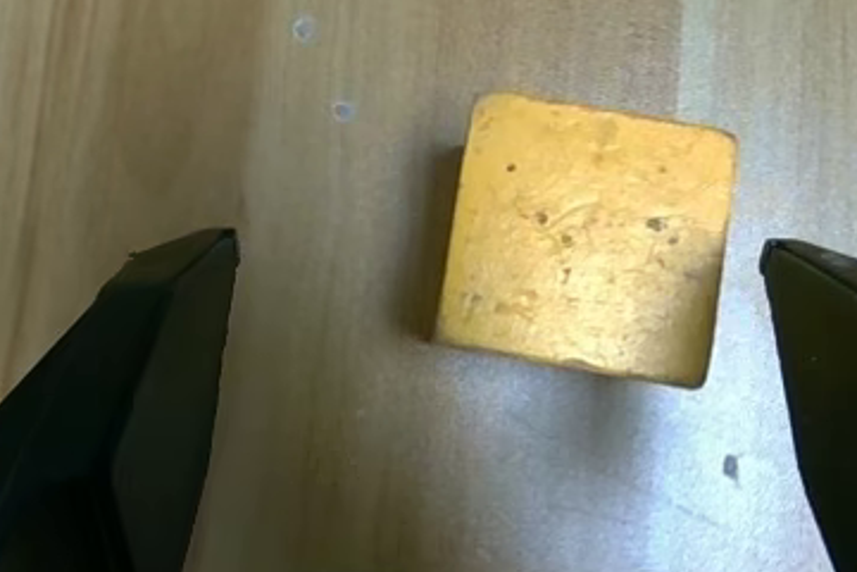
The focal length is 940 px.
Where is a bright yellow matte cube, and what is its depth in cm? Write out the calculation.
Position in the image: (591, 220)
Edge pixels: (456, 216), (721, 261)
Size in the image = sqrt((721 - 456)^2 + (261 - 216)^2) = 269 px
True size ≈ 3.8 cm
Distance = focal length * true size / size in the image = 940 * 3.8 / 269 = 13.3 cm
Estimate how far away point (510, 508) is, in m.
0.16
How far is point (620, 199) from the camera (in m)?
0.13
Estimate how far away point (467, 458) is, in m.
0.16
